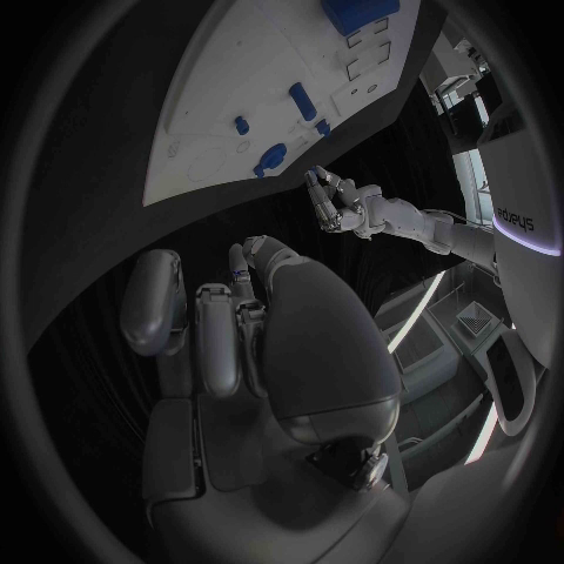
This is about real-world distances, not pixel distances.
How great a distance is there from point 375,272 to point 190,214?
59.54 inches

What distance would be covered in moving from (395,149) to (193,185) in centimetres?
142.6

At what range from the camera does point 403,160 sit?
88.8 cm

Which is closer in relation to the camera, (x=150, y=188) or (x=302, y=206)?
(x=150, y=188)

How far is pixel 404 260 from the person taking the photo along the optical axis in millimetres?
1282

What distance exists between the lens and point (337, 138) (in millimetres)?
401

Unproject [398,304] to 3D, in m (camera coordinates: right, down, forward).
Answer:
(2.418, 0.381, 2.612)

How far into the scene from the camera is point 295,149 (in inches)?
13.10

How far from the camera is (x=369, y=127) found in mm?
431

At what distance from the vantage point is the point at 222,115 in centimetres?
11.4

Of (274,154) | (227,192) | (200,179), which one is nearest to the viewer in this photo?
(200,179)

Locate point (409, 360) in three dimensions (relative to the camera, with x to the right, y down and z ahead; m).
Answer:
(2.347, 1.133, 2.110)

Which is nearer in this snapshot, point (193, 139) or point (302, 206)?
point (193, 139)

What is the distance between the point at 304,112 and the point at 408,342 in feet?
10.620

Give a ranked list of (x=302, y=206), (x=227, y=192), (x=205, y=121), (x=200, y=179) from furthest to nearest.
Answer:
(x=302, y=206) → (x=227, y=192) → (x=200, y=179) → (x=205, y=121)

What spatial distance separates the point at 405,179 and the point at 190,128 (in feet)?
4.900

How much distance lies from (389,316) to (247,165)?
3.279 m

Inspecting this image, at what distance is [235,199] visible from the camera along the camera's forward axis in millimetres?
399

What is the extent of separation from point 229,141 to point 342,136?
432 mm

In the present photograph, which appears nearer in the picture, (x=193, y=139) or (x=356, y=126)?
(x=193, y=139)

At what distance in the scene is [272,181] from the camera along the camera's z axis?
456 millimetres

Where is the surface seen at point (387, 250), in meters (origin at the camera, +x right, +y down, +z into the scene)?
(1.001, -0.224, 1.241)

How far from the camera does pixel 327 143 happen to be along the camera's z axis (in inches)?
16.04
